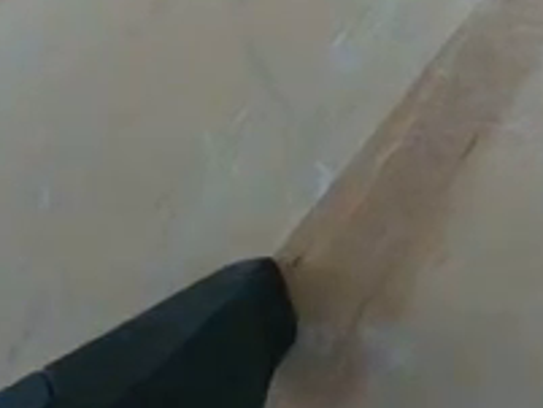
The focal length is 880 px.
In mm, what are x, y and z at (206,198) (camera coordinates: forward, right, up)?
(112, -7, 1)

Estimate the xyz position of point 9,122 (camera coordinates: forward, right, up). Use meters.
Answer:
(0.112, -0.030, 0.010)

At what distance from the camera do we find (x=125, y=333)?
0.089m

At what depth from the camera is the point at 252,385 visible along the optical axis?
0.329 feet

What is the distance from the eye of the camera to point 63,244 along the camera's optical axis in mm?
114

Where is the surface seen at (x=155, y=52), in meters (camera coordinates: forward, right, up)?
(0.109, -0.013, 0.018)

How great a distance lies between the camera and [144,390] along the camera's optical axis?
77mm

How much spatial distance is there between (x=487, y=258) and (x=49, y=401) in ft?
0.189

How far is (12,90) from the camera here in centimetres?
11.2

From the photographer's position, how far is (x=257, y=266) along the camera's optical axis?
4.22 inches

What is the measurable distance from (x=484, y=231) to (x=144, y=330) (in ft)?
0.149

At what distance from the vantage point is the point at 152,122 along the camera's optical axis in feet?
0.364

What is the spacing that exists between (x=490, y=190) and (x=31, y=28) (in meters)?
0.059

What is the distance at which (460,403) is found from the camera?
0.114 metres

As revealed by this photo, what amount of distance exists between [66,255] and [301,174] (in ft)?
0.099

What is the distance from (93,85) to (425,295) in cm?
4.8

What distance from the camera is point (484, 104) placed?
10.7 centimetres

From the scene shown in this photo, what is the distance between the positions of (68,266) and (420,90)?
4.8 centimetres
